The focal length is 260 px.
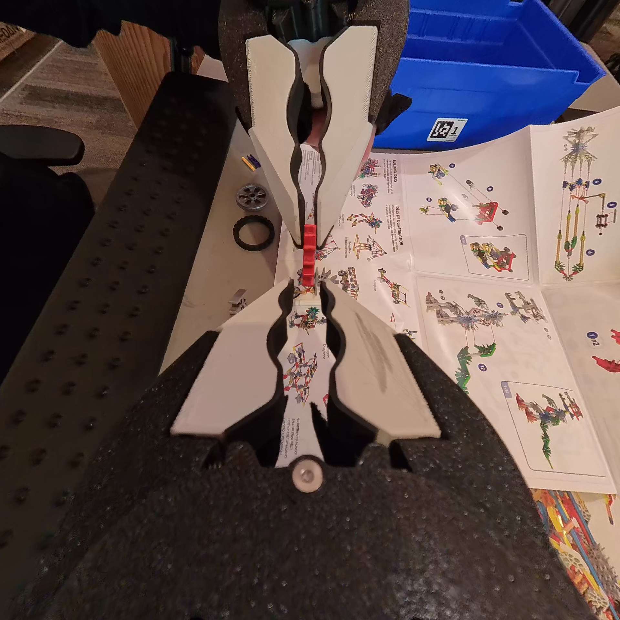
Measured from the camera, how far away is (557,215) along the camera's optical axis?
287 mm

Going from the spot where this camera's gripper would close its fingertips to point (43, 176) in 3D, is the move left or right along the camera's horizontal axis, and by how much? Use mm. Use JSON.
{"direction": "left", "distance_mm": 296}

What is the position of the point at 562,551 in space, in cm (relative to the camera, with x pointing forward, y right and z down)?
(18.4, 17.9, 17.1)

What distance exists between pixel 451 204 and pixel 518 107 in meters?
0.137

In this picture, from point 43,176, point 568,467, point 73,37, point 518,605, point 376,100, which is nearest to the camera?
point 518,605

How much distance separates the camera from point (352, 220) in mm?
302

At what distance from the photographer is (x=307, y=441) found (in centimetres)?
20.3

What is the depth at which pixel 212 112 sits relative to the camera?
1.093 feet

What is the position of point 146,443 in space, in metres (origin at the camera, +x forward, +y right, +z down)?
(0.060, -0.038, 0.031)

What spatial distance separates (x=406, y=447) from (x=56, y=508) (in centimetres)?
22.6

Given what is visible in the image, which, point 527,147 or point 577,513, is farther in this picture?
point 527,147

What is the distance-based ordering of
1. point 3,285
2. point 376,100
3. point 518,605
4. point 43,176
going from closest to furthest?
point 518,605 < point 376,100 < point 3,285 < point 43,176

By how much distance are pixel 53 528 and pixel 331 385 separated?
0.213m

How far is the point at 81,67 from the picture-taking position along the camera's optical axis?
1.596 metres

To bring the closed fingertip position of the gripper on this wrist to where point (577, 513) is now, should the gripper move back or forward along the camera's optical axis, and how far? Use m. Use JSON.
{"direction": "forward", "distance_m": 0.043}

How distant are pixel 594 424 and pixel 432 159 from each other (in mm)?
331

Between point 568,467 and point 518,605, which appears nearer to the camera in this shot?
point 518,605

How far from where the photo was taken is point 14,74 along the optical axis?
149.3 centimetres

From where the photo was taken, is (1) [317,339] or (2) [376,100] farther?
(1) [317,339]

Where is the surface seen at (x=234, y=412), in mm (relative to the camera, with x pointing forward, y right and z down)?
(67, -19, 26)

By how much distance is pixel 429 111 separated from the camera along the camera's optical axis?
31.5cm

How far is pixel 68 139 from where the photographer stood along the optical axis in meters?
0.446

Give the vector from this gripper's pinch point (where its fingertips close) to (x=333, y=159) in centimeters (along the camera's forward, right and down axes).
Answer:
(-2.0, 1.1, -6.2)

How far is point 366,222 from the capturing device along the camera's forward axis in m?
0.303

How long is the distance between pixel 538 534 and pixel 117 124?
6.657 ft

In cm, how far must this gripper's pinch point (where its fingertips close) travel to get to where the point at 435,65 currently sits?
29.4

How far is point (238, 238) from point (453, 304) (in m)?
0.232
